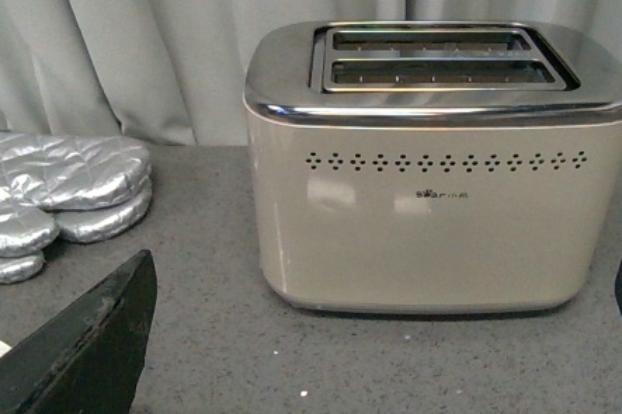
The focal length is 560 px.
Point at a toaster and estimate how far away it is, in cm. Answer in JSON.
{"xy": [435, 160], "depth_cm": 33.5}
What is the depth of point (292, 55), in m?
0.387
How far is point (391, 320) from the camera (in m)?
0.420
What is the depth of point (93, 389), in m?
0.078
